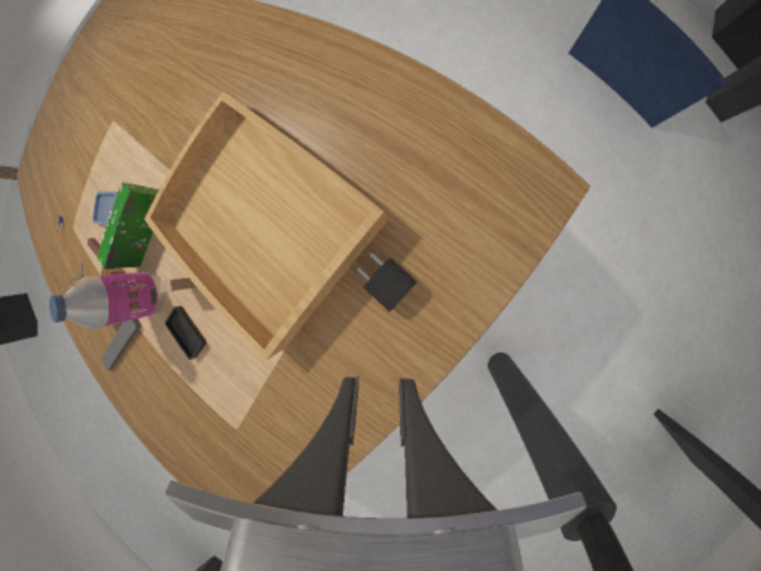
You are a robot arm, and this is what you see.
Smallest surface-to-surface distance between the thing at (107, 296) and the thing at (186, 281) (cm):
5.4 centimetres
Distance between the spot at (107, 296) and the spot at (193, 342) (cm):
13.2 centimetres
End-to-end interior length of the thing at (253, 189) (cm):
22.7 centimetres
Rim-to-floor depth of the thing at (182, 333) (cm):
0.9 centimetres
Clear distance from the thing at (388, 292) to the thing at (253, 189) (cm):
0.9 centimetres
